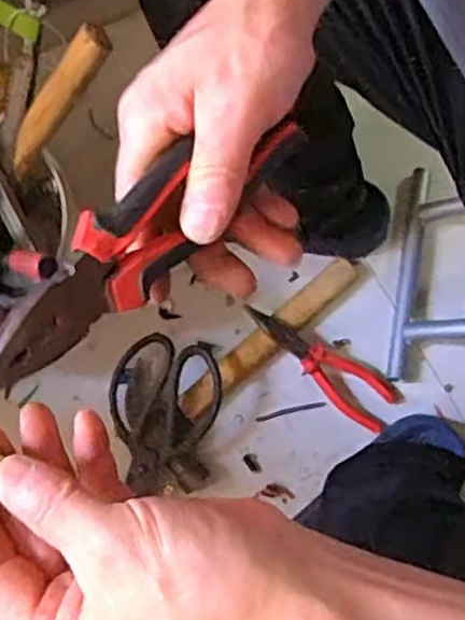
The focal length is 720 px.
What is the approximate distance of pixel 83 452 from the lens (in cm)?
30.3

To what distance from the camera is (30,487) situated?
27.5 cm

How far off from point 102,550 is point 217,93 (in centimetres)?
18.1

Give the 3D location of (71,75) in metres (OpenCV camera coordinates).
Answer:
(-0.129, -0.187, 0.568)

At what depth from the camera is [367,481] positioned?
0.773 m

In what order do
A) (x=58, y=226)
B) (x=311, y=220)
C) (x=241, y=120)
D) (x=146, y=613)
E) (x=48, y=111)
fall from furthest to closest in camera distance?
(x=311, y=220) > (x=58, y=226) > (x=48, y=111) > (x=241, y=120) > (x=146, y=613)

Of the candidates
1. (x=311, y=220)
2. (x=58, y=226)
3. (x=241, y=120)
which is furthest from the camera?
(x=311, y=220)

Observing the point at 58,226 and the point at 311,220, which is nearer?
the point at 58,226

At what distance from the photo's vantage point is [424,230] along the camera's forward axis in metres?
0.826

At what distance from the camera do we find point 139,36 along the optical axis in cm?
82.3

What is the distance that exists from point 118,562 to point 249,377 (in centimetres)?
53.0

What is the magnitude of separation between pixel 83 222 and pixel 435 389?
60.2 centimetres

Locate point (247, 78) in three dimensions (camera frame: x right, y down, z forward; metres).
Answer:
(0.006, -0.095, 0.294)

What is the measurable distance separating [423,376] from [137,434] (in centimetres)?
32.8

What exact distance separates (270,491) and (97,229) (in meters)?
0.517

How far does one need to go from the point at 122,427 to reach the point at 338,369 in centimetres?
24.4

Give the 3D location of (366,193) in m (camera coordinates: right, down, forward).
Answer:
(0.143, -0.125, 0.778)

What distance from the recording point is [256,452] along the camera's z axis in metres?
0.765

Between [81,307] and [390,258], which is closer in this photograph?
[81,307]

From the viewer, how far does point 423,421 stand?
79.8cm

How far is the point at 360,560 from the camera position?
282 millimetres

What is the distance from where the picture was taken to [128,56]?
830 millimetres

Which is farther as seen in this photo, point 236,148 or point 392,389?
point 392,389
